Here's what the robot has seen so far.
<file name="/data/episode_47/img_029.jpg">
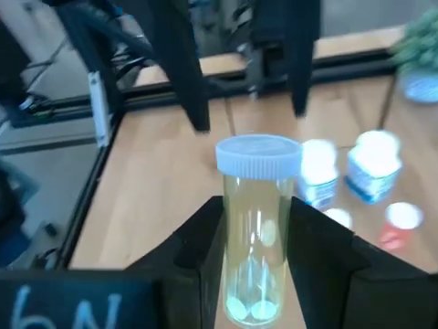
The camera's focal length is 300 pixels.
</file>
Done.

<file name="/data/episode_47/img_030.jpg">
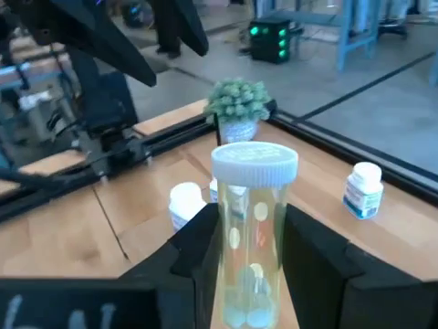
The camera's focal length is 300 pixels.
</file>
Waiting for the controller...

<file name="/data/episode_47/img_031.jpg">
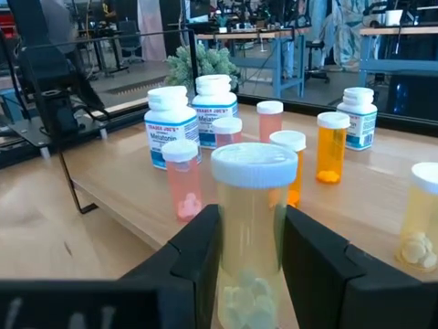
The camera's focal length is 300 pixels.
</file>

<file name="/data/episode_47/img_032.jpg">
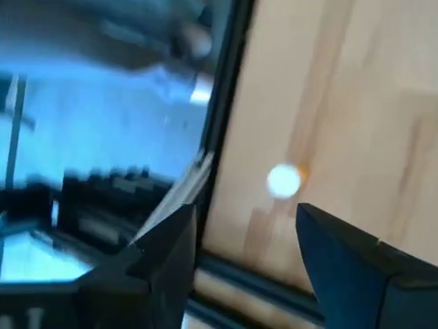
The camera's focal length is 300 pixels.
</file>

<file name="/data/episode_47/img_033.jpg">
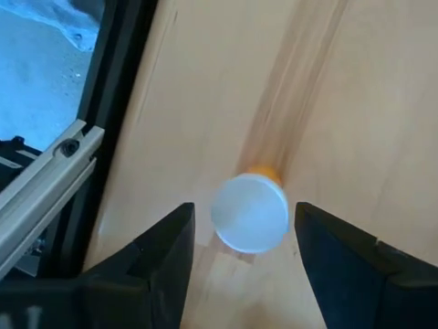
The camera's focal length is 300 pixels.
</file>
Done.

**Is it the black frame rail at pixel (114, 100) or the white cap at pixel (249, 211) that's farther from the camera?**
The black frame rail

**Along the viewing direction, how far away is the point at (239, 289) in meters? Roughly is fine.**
0.17 m

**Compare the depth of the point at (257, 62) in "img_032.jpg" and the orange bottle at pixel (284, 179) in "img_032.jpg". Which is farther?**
The point at (257, 62) in "img_032.jpg"

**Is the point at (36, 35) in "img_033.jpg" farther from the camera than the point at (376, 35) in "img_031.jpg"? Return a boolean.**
False

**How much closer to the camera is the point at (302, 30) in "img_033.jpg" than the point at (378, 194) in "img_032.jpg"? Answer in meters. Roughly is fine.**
0.12 m

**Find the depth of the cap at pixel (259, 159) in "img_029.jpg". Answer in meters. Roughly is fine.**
0.08 m

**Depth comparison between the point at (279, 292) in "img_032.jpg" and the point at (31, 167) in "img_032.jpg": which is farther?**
The point at (31, 167) in "img_032.jpg"

